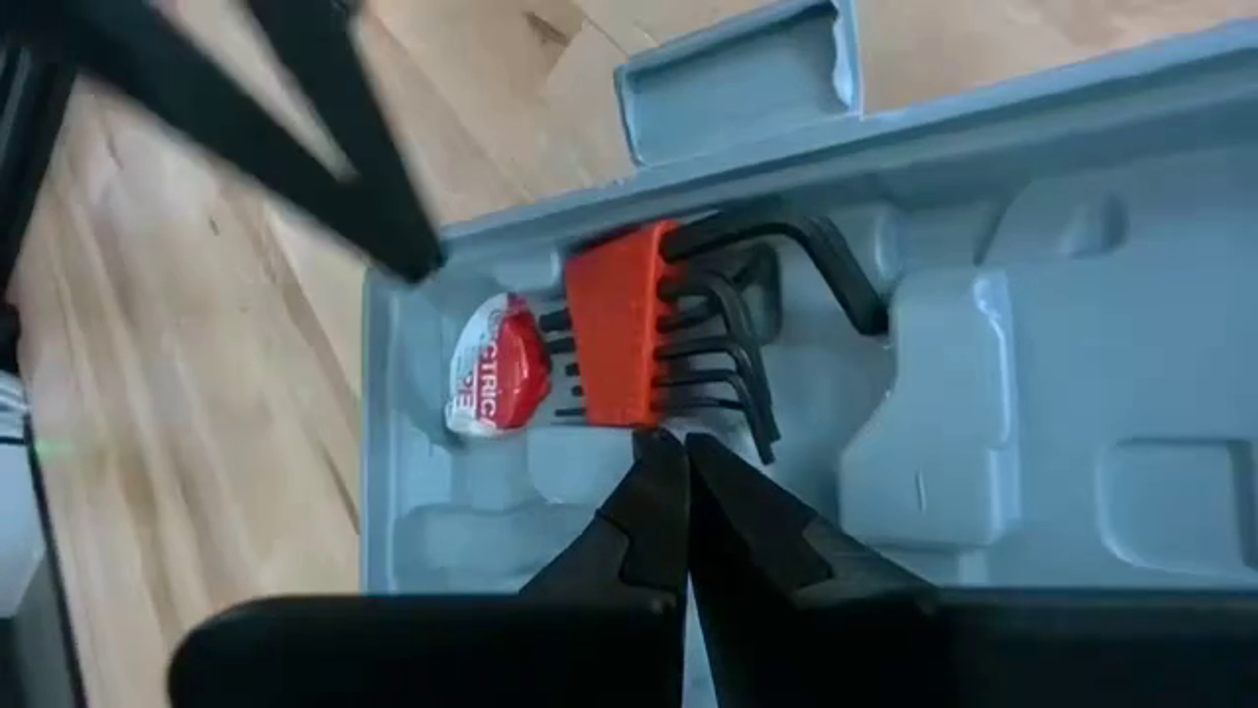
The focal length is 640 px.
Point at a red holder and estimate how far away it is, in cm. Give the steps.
Position in the image: (633, 327)
Opposite edges: (604, 423), (621, 235)
Size in the image = √((621 − 604)² + (423 − 235)²) = 189 px
Real size ≈ 3.4 cm
Depth = focal length × real size / size in the image = 640 × 3.4 / 189 = 11.5 cm
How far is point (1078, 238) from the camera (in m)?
0.090
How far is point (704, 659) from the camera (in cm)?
11.9
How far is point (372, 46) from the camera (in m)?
0.205
